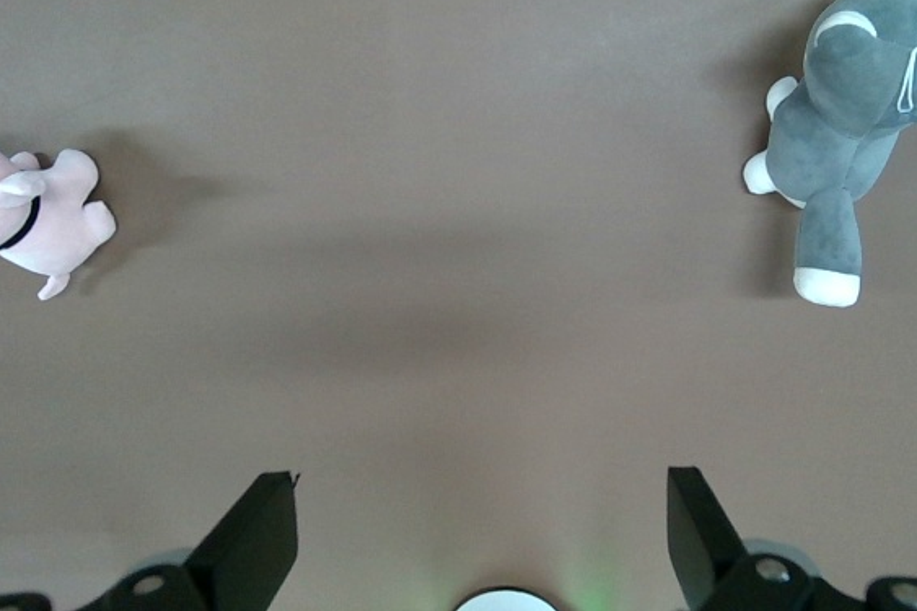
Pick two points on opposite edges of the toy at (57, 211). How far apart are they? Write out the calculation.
Actual size ~ 13.3 cm
Edge pixels: (57, 160), (57, 294)
Size in the image = 294 - 160 = 134 px
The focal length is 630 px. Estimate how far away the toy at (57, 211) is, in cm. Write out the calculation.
Depth = focal length * actual size / size in the image = 630 * 13.3 / 134 = 62.5 cm
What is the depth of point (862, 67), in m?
0.456
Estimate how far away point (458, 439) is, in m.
0.678
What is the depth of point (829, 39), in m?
0.452
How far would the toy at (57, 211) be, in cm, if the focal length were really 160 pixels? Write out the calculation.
Depth = focal length * actual size / size in the image = 160 * 13.3 / 134 = 15.9 cm
